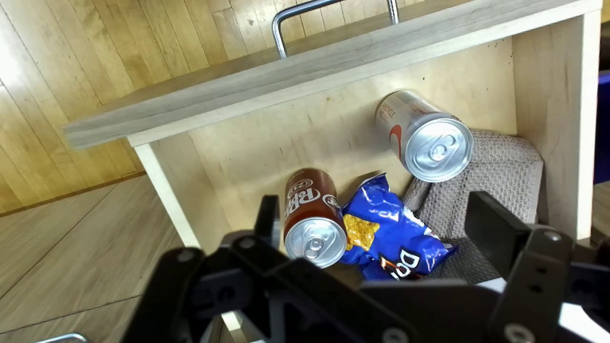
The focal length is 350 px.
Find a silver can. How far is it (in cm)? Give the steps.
Location: (424, 135)
Endpoints: (404, 168), (438, 109)
Size in the image = √((438 - 404)² + (168 - 109)²) = 68 px
Real size ≈ 5.3 cm
Distance from the camera = focal length · real size / size in the image = 350 · 5.3 / 68 = 27.3 cm
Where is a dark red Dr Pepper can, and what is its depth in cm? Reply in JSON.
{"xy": [309, 204], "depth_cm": 30.9}
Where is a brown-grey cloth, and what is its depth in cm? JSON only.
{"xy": [501, 176], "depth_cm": 35.1}
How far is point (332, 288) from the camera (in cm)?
8.8
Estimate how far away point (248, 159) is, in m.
0.385
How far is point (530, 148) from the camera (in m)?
0.348
